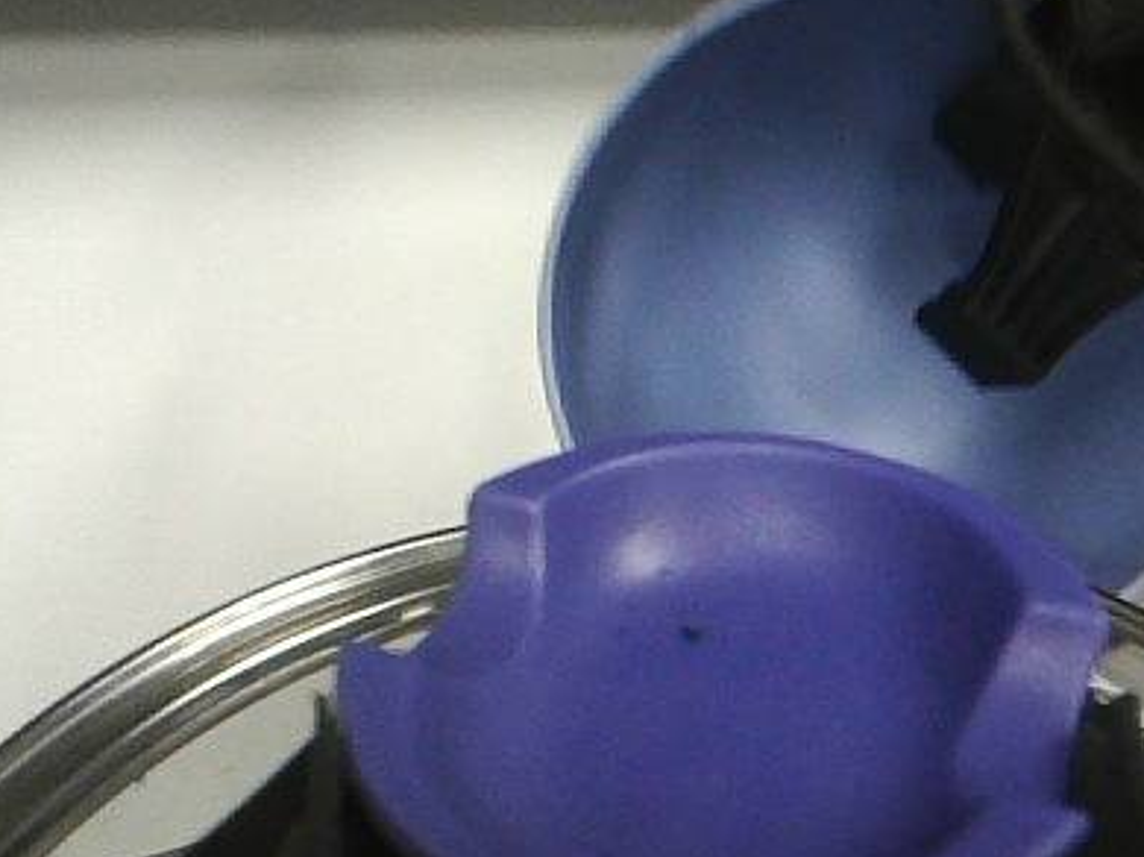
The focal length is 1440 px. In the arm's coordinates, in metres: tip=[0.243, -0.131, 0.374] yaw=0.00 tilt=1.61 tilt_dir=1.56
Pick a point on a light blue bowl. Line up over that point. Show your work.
Light blue bowl: pixel (767, 212)
Spot straight below the gripper: (733, 799)
Gap right in the picture ≈ 0.012 m
Gap up in the picture ≈ 0.220 m
Picture right, in the arm's axes = (cos(yaw), sin(yaw)) = (cos(0.00), sin(0.00)) = (1.000, 0.000)
Picture up, in the arm's axes = (-sin(yaw), cos(yaw)) = (0.000, 1.000)
Move = gap right * picture right + gap up * picture up = 0.012 * (1.000, 0.000) + 0.220 * (0.000, 1.000) = (0.012, 0.220) m
Target = tip + move = (0.243, -0.131) + (0.012, 0.220) = (0.255, 0.089) m
Distance to move = sqrt(0.012^2 + 0.220^2) = 0.220 m
Already lined up (within 0.02 m)? 0.220 >= 0.02, so no
